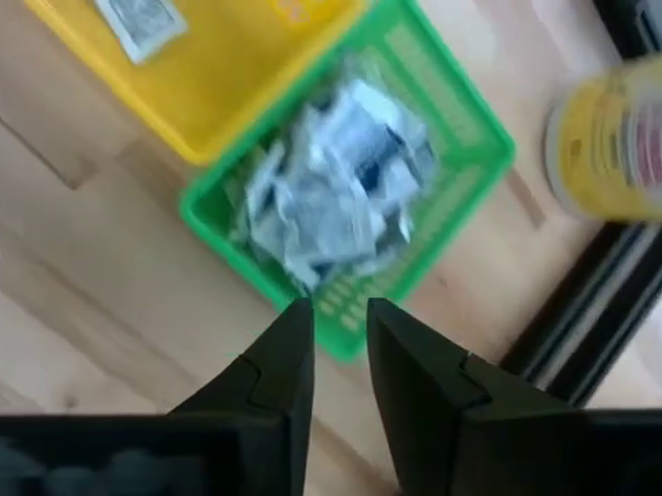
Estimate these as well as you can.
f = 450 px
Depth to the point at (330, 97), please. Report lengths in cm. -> 21.3 centimeters from the camera.
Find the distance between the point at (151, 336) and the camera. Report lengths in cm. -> Around 23.3 centimeters.
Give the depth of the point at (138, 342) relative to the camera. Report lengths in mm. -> Looks like 231 millimeters.
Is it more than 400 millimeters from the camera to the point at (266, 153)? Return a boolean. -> False
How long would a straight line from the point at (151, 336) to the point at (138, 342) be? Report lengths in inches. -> I get 0.3 inches.
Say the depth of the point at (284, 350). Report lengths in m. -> That's 0.076 meters.
